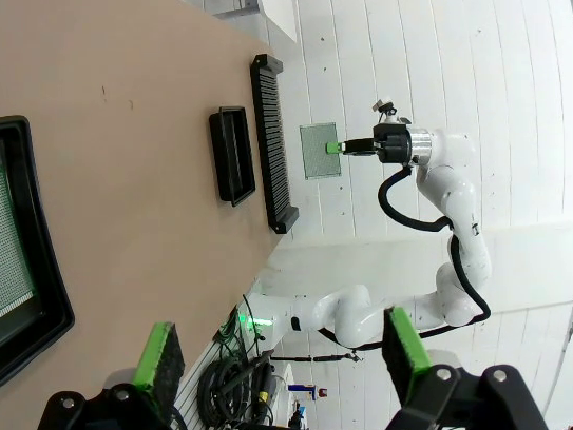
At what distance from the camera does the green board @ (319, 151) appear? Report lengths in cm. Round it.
approx. 80 cm
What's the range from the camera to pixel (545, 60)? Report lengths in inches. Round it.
approx. 65 in
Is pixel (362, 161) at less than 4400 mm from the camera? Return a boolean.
true
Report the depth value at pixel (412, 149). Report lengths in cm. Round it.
approx. 78 cm
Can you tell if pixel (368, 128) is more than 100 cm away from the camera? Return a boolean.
true
